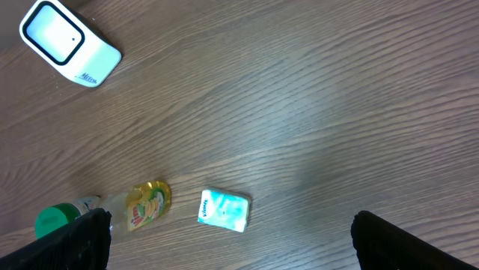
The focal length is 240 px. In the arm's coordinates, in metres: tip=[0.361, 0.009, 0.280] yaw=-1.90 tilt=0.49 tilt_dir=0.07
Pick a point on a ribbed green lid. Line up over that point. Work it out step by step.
Ribbed green lid: pixel (58, 214)
Going straight down, the gripper lands at: (276, 160)
Error right in the picture ~ -0.323 m
Error up in the picture ~ -0.086 m
Picture right, in the arm's axes = (cos(yaw), sin(yaw)) = (cos(-1.90), sin(-1.90)) = (-0.323, -0.946)
Picture up, in the arm's axes = (-sin(yaw), cos(yaw)) = (0.946, -0.323)
Move = error right * picture right + error up * picture up = -0.323 * (-0.323, -0.946) + (-0.086) * (0.946, -0.323) = (0.023, 0.333) m
Target = tip + move = (0.361, 0.009) + (0.023, 0.333) = (0.384, 0.342) m
Length of the move = sqrt(0.023**2 + 0.333**2) = 0.334 m
Already lined up (within 0.02 m)? 0.334 >= 0.02, so no
